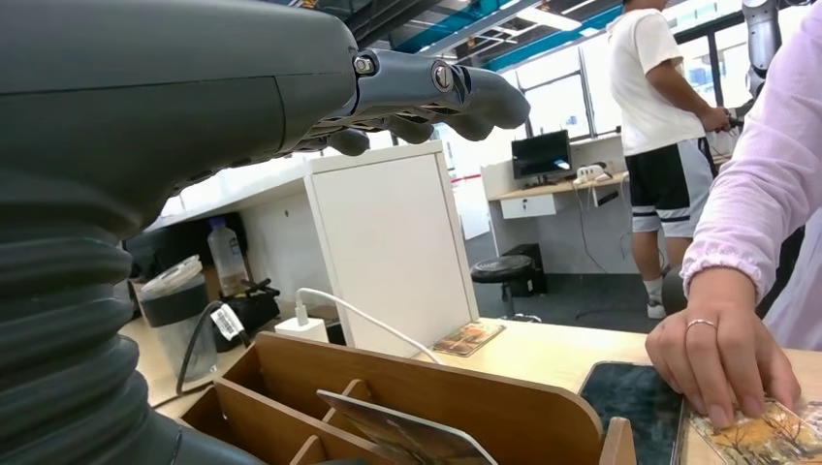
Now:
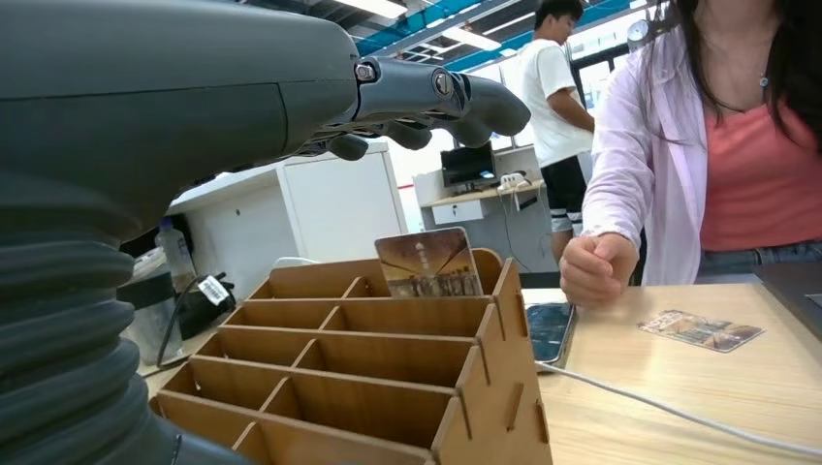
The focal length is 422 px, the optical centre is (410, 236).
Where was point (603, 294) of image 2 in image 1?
[735, 366]
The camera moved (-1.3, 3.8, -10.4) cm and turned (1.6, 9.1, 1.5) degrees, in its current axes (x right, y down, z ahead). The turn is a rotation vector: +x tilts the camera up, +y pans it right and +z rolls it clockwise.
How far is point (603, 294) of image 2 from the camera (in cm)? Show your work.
Same point in image 1: (735, 366)
Lens distortion: small
Without the rotation = (735, 366) rotated by (-1.6, -9.1, -1.5) degrees = (644, 358)
Disparity in y = 358 - 294 = 64 px
Pixels from centre = 358 - 236 = 122 px
Depth = (focal length * move down - pixels from centre * move ahead) / disparity = (422 * 3.8 - 122 * (-10.4)) / 64 = (1603.6 - (-1268.8)) / 64 = 2872.4 / 64 = 44.9 cm
